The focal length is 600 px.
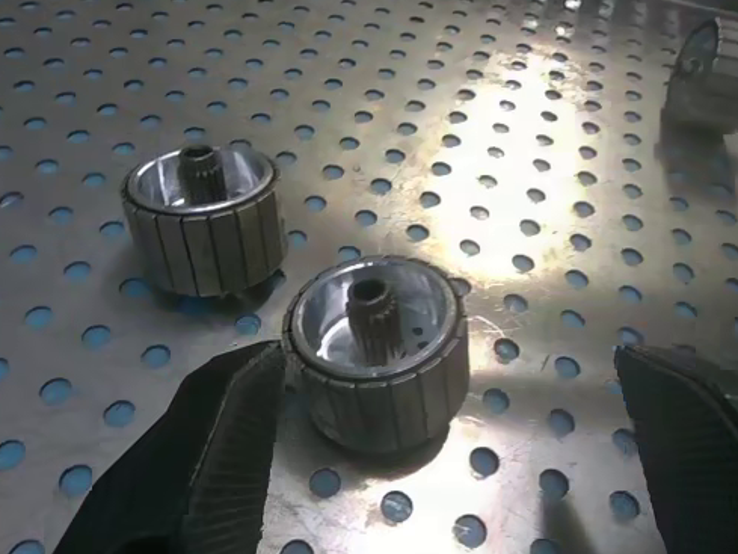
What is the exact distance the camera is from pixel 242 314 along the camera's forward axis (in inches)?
5.60

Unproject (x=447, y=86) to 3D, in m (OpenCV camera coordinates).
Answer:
(0.029, -0.070, 0.219)

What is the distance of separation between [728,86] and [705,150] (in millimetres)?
24

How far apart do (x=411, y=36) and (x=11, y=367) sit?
192mm

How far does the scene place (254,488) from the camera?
87mm

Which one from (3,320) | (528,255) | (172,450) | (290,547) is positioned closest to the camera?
(172,450)

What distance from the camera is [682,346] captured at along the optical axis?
145mm

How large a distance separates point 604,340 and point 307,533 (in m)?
0.085

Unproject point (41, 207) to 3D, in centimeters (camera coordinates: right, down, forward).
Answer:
(-8.8, -1.9, 16.1)

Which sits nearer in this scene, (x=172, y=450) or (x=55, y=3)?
(x=172, y=450)

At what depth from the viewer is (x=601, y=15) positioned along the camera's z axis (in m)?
0.275

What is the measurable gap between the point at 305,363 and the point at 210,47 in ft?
0.519

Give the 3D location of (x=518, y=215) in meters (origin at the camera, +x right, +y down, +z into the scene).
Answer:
(0.044, -0.018, 0.175)

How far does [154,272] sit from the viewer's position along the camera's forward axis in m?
0.138

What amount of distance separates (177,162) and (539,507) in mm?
114

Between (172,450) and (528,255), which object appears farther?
(528,255)

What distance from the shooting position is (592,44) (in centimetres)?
25.5

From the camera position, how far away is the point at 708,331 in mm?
149

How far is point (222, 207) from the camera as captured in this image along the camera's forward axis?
5.05 inches

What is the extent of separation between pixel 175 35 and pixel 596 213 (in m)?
0.167

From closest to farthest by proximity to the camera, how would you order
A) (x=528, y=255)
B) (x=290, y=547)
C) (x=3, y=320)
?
(x=290, y=547), (x=3, y=320), (x=528, y=255)

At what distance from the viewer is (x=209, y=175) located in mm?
136
